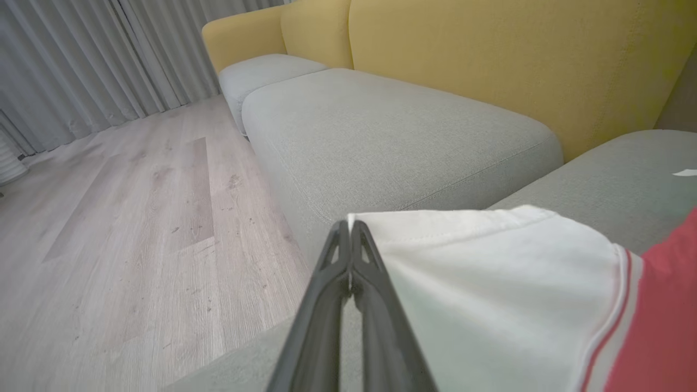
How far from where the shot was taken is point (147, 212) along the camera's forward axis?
1.189 m

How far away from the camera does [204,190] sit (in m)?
1.252

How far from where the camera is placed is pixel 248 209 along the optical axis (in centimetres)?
107.5

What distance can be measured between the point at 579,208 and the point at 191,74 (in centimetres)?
337.1

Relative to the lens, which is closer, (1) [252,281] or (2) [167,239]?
(1) [252,281]

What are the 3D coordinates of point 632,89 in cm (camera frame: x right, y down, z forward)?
(54.1, -22.6, 47.4)

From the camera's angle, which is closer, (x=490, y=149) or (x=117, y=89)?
(x=490, y=149)

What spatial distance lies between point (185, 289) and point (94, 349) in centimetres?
26.4

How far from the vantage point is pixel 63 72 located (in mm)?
2273

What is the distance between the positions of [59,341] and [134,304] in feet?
0.735

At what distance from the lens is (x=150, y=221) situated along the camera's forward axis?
1.128 m

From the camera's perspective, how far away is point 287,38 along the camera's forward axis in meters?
2.014

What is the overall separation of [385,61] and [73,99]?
3.116m

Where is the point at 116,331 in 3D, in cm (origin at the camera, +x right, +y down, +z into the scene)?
(-65.1, 35.1, 71.4)

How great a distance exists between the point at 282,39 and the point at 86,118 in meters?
2.153

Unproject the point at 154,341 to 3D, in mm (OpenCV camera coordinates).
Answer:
(-510, 354, 675)

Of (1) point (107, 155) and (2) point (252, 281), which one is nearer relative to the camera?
(2) point (252, 281)

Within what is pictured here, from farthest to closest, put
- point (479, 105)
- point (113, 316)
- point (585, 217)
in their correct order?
point (113, 316) > point (479, 105) > point (585, 217)

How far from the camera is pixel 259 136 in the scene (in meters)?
0.844

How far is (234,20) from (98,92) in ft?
5.480

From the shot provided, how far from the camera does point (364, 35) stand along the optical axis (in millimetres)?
1131

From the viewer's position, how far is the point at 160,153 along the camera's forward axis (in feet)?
5.755

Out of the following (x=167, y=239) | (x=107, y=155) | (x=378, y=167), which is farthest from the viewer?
(x=107, y=155)
